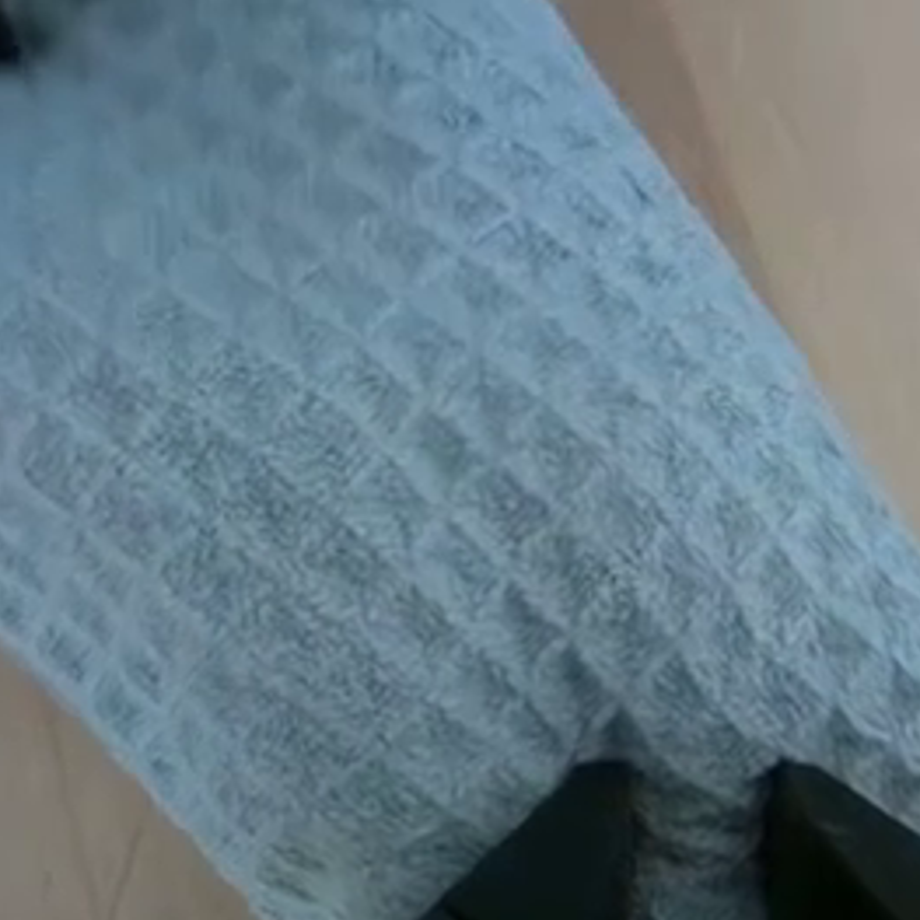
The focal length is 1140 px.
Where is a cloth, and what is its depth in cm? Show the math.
Position in the image: (239, 316)
Edge pixels: (76, 709), (642, 142)
Span in pixels = √((642 - 76)² + (709 - 142)²) = 801 px
True span ≈ 7.6 cm
Distance from the camera = focal length × true span / span in pixels = 1140 × 7.6 / 801 = 10.8 cm
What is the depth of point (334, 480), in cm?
9.9
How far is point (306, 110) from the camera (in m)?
0.103
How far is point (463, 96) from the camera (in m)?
0.106
